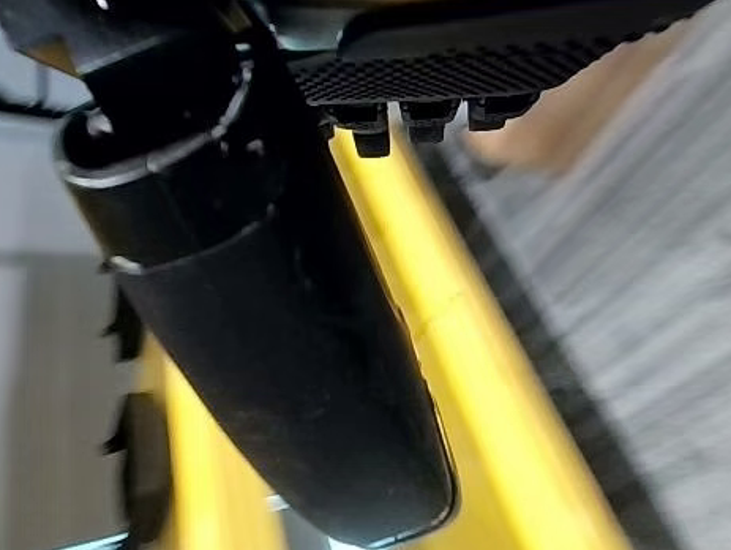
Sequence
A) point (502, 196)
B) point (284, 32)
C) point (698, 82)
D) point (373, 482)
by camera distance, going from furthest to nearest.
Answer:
point (502, 196) > point (698, 82) > point (373, 482) > point (284, 32)

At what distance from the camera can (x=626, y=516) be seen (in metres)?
0.718

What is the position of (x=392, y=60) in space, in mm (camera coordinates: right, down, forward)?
(4, -31, 68)

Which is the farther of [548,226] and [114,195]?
[548,226]

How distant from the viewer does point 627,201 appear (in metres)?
0.756

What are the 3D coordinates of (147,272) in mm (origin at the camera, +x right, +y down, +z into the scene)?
(-30, 0, 67)

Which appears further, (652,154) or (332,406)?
(652,154)

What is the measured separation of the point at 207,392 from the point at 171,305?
0.016 m

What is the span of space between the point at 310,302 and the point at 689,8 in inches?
2.49

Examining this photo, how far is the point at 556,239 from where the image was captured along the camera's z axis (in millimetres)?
864

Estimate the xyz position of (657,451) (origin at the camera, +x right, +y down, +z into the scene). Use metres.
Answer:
(0.427, 0.257, 0.687)

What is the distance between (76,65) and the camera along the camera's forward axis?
0.055 m

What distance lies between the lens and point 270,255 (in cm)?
6.9

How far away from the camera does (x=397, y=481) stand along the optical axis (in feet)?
0.301

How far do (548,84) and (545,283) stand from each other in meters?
0.860

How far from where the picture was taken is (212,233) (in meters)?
0.065

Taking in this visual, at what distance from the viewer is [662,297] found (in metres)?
0.700

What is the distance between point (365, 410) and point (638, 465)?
0.793 metres

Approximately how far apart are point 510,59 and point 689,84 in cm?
80.6

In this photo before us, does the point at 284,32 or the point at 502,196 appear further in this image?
the point at 502,196

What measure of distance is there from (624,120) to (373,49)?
85.5 centimetres

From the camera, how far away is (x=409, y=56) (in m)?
0.066

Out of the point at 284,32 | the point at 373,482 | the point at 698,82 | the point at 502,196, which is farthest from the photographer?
the point at 502,196
